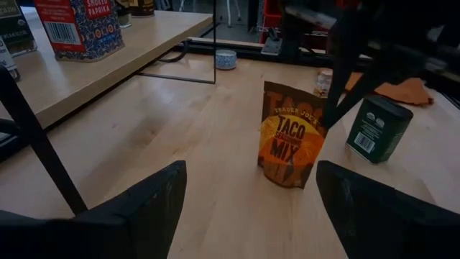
In the photo, the orange taco-mix packet @ [292, 132] is found to the right of the gripper.
In the left-right direction, the dark green tin @ [384, 118] is displaced from the claw by nineteen centimetres right.
